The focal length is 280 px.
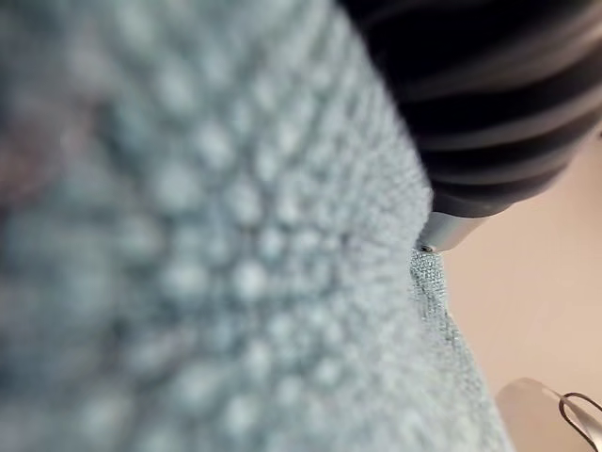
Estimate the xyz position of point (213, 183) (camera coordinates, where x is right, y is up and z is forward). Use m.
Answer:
(-0.018, 0.010, 0.055)

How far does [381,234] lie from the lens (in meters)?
0.086

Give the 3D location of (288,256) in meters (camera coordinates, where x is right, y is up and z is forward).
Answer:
(-0.005, -0.005, 0.065)

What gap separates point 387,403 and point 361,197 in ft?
0.172

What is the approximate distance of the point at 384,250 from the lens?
8.6 centimetres

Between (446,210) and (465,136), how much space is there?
50mm

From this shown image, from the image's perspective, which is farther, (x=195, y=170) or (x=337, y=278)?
(x=337, y=278)

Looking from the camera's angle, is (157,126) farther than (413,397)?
No

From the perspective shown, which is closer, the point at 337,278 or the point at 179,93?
the point at 179,93

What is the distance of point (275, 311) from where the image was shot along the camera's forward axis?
0.061 m

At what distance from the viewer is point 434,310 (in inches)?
3.99

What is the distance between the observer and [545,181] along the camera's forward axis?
0.077m

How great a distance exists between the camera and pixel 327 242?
0.072 m

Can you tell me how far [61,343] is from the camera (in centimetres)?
4.2

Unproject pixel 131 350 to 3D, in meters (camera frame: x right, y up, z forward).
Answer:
(-0.029, -0.019, 0.047)

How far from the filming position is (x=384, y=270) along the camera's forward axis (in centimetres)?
8.2

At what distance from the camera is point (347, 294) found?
0.074 metres

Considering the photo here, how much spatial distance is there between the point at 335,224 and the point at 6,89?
0.062 m

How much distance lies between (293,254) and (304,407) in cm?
3.1

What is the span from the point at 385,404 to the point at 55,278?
0.071 m

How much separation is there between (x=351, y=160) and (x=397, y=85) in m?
0.021
